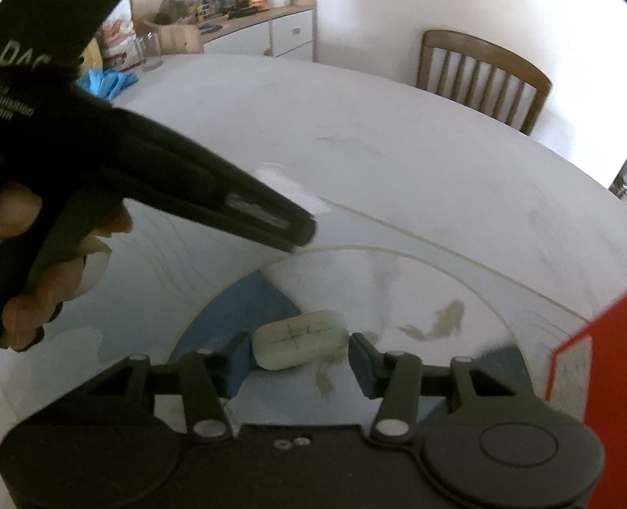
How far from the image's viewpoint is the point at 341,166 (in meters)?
0.29

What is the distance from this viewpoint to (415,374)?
0.08m

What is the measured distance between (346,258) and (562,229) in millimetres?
252

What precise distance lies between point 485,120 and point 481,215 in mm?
223

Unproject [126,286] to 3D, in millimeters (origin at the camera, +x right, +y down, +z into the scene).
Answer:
(-142, 24, 204)

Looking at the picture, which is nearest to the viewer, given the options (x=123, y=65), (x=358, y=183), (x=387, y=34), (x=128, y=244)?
(x=128, y=244)

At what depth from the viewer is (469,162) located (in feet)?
1.01

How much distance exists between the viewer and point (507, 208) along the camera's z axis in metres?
0.27

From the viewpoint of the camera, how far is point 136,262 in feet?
0.71

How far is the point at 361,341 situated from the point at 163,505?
0.324 ft

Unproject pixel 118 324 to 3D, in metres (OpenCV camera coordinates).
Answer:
(-0.140, 0.049, 0.186)

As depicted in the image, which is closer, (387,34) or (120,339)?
(120,339)

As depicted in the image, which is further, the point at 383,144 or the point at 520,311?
the point at 383,144

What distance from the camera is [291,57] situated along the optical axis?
898mm

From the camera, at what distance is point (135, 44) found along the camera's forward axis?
0.49 metres

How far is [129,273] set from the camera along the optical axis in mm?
212

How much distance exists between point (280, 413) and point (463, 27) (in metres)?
1.15

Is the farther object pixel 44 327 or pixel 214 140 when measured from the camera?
pixel 214 140

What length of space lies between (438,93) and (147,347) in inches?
44.85

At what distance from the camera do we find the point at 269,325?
146 mm

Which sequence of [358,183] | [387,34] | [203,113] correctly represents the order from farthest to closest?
[387,34] > [203,113] > [358,183]

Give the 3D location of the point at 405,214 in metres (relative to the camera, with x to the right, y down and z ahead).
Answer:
(0.078, -0.034, 0.255)

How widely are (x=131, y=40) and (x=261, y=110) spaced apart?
0.47m
